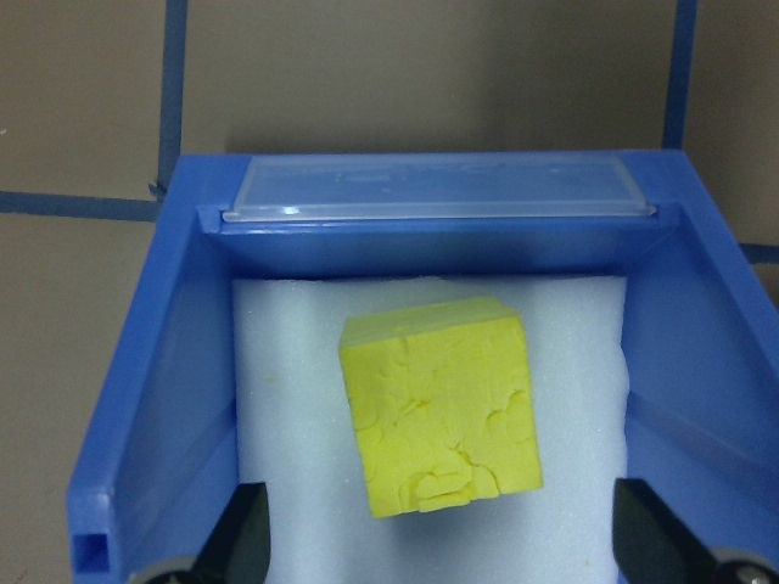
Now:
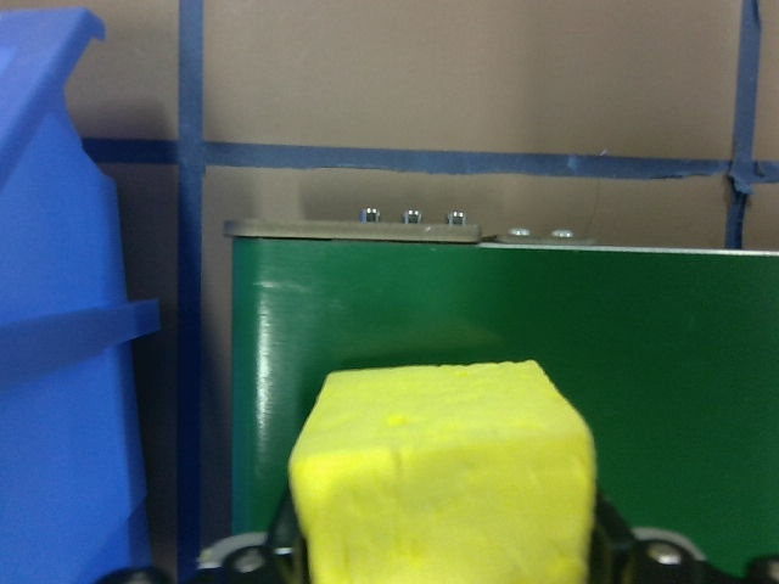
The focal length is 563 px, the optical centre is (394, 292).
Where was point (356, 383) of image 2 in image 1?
moved
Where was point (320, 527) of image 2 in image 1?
moved
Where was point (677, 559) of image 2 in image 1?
on the gripper
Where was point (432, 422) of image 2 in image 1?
moved
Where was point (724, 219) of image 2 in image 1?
out of view
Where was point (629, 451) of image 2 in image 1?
out of view
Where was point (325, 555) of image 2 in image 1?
moved
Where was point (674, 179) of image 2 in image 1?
out of view
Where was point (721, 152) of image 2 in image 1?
out of view
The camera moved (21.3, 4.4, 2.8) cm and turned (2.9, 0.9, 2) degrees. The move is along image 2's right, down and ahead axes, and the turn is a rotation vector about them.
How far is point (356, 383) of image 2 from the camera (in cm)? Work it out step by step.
Same point in image 1: it moved, so can't triangulate
Depth by eye ≈ 16.1 cm
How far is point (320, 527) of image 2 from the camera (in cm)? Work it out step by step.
Same point in image 1: it moved, so can't triangulate
Depth by eye ≈ 12.2 cm
